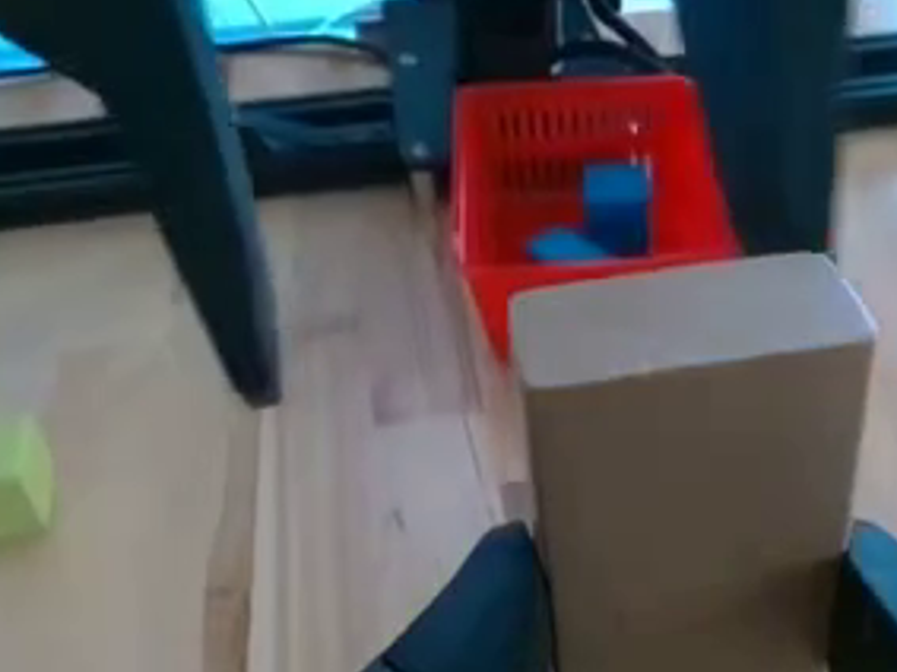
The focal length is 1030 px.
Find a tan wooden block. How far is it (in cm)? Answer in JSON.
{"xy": [692, 461], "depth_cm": 8.8}
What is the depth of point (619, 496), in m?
0.089
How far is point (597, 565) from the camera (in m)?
0.093
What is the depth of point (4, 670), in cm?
32.4
